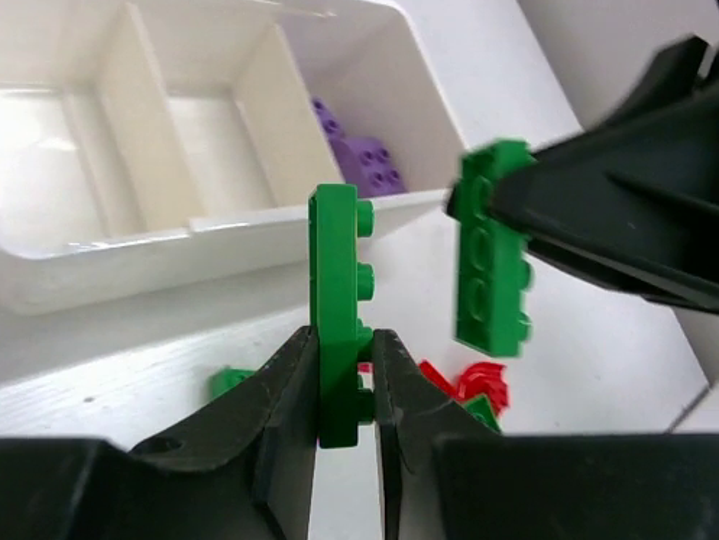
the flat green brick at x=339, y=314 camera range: 5 inches.
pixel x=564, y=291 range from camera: 21 inches.
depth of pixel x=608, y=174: 6 inches.
